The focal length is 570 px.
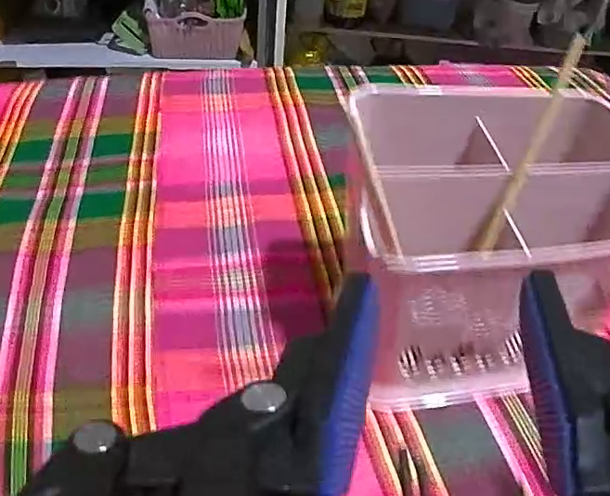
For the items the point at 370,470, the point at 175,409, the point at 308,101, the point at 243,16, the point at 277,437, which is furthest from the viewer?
the point at 243,16

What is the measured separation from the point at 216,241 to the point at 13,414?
0.182 metres

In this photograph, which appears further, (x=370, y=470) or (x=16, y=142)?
(x=16, y=142)

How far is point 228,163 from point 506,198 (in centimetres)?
25.6

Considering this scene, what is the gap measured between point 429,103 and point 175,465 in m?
0.245

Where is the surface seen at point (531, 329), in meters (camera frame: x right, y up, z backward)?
(0.043, -0.017, -0.104)

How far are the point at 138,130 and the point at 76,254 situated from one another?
0.152 m

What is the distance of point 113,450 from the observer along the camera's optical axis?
79 millimetres

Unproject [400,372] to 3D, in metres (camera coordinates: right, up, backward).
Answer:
(0.047, -0.064, -0.288)

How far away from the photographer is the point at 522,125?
0.960ft

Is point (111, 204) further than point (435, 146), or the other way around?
point (111, 204)

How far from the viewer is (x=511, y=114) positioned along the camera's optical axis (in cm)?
28.9

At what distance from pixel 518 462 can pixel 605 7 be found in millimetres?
1513

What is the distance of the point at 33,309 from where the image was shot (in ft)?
1.105

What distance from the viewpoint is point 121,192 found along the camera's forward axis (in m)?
0.422

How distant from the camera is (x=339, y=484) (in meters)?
0.080

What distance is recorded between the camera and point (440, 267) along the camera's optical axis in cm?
22.9

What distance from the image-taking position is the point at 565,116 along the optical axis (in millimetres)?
291

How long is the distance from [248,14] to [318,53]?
0.402 metres

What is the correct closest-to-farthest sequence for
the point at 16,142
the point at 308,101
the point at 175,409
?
the point at 175,409, the point at 16,142, the point at 308,101

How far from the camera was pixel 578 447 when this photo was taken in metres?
0.072

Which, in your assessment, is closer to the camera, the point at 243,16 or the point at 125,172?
the point at 125,172

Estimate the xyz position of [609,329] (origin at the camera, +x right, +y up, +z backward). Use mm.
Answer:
(193, -60, -332)
